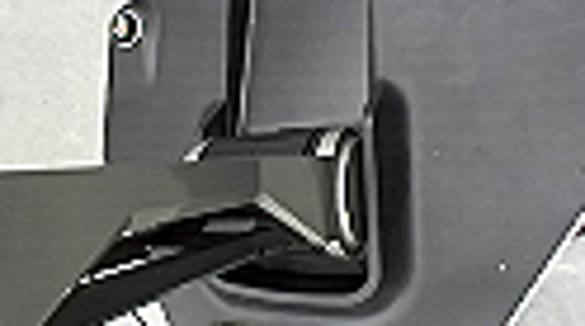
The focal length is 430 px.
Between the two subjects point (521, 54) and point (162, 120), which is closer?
point (521, 54)

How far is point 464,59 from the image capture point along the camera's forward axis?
39.5 centimetres

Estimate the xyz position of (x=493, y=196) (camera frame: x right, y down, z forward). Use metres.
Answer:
(0.177, 0.029, 0.373)

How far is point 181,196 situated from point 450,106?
27.6 cm

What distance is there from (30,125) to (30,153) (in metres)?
0.08

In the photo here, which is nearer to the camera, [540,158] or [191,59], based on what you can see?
[540,158]

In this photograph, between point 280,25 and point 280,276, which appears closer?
point 280,276

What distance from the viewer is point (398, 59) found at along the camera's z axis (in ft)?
1.39

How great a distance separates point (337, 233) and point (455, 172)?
0.409ft

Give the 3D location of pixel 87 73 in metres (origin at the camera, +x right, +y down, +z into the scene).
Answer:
(-0.514, -0.226, 1.077)

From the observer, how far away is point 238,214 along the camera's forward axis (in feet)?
1.05

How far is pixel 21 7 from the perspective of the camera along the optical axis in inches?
46.83

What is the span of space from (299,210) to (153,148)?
0.34 meters

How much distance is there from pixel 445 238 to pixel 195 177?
0.25 meters

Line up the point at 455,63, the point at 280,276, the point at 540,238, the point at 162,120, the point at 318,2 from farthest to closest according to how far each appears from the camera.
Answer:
the point at 162,120
the point at 318,2
the point at 280,276
the point at 455,63
the point at 540,238

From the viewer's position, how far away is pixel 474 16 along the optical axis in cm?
39.6

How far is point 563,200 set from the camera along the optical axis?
35.0cm

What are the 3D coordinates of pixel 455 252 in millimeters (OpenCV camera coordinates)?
(147, 81, 381)

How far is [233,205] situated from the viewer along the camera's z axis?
26.3cm

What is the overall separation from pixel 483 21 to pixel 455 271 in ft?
0.76

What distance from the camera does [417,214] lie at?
0.40 meters

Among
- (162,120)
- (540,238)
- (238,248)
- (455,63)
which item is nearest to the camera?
(238,248)

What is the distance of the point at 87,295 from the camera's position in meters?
0.20
